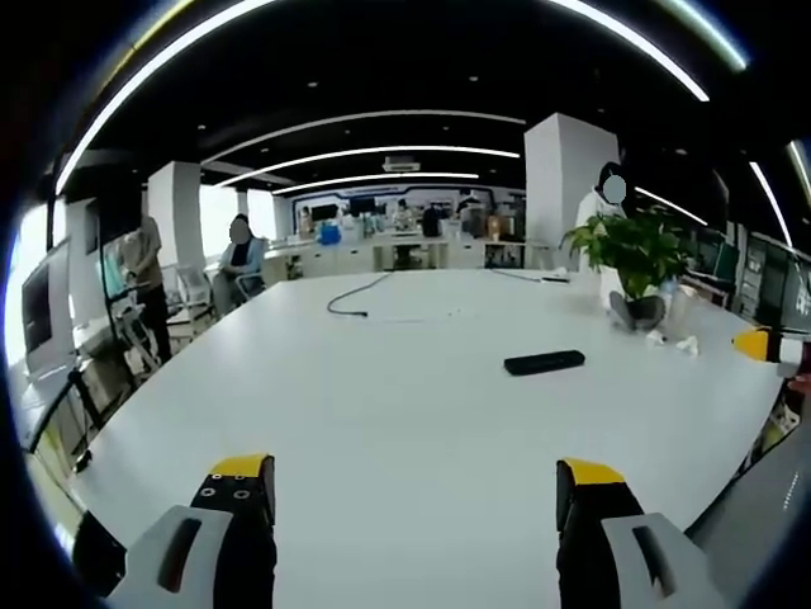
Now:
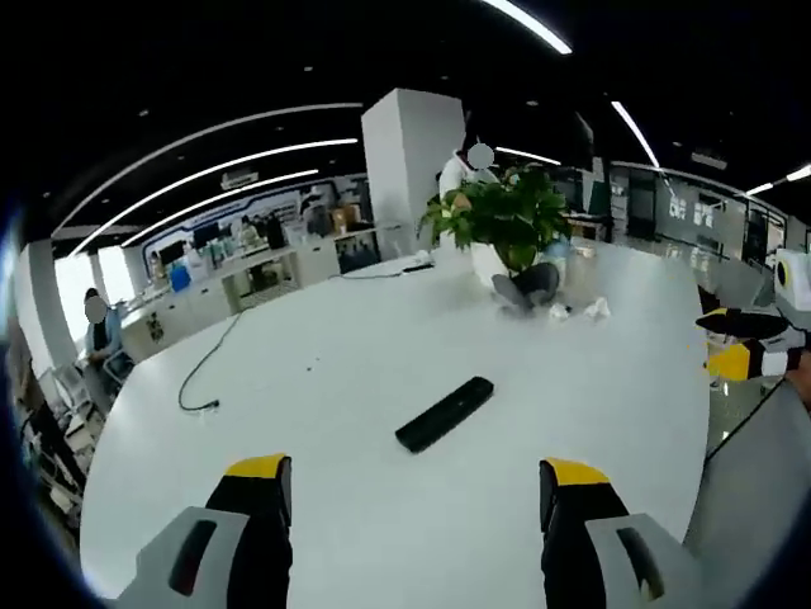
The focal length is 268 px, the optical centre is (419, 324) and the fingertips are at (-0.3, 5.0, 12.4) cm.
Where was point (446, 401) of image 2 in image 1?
[550, 355]
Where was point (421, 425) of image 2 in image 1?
[526, 362]
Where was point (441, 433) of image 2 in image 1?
[538, 371]
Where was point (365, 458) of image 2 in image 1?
[475, 369]
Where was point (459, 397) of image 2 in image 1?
[560, 356]
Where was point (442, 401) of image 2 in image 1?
[547, 354]
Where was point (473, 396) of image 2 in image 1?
[569, 360]
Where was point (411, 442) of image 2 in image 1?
[514, 368]
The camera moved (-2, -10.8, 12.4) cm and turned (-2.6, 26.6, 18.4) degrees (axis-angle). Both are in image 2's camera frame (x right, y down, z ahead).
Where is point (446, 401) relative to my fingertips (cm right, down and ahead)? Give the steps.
In image 1: (550, 355)
Lens distortion: small
Corrected for the turn = (550, 355) rotated by (2.6, -26.6, -18.4) degrees = (419, 321)
Disparity in y = 321 - 401 = -80 px
Pixels from centre = 321 - 324 = -3 px
Depth = (focal length * move down - pixels from centre * move ahead) / disparity = (268 * (-10.8) - (-3) * 12.4) / (-80) = (-2894.4 - (-37.2)) / (-80) = -2857.2 / (-80) = 35.7 cm
Right of the camera: about 3.8 cm
Down from the camera: about 10.6 cm
From the fingertips = (right, down, depth) - fingertips = (3.8, 10.6, 35.7) - (-0.3, 5.0, 12.4) = (4.1, 5.6, 23.3) cm
Between the fingers? no
